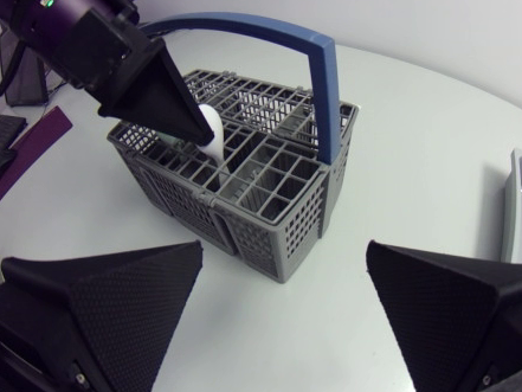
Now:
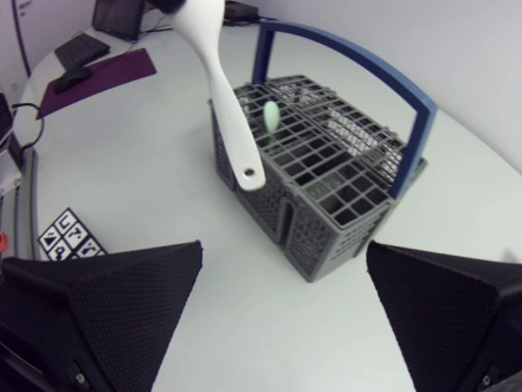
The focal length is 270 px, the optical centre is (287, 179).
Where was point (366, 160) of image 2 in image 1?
[283, 132]
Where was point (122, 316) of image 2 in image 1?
on the gripper
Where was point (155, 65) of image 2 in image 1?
[70, 119]
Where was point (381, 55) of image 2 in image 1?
[285, 18]
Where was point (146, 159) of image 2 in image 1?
[85, 217]
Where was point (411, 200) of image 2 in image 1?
[361, 149]
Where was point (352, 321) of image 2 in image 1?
[343, 306]
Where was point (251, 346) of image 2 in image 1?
[249, 370]
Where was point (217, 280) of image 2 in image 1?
[188, 315]
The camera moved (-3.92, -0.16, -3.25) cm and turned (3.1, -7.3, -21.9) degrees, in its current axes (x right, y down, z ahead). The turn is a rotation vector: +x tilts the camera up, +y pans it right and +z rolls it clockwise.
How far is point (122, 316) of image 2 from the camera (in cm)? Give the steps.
Same point in image 1: it moves with the camera, so can't triangulate
Depth ≈ 4.7 cm
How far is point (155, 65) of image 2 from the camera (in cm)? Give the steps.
Same point in image 1: (70, 119)
Lens distortion: too large to triangulate
Depth ≈ 61.4 cm
